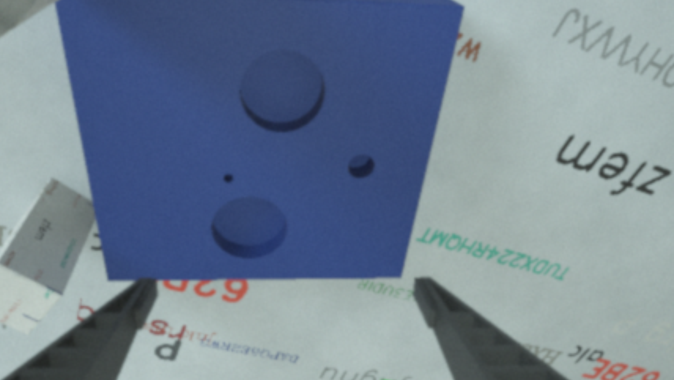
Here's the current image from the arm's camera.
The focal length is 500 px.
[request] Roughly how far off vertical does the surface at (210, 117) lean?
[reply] 90°.
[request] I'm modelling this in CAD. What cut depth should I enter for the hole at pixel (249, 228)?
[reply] 0.01 meters.
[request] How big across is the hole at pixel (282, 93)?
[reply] 0.04 meters.
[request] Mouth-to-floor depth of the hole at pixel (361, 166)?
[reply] 0.01 meters.
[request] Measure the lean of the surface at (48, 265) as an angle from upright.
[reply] 0°.
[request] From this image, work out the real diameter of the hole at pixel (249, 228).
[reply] 0.04 meters.
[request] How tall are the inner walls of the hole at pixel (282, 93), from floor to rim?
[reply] 0.01 meters.
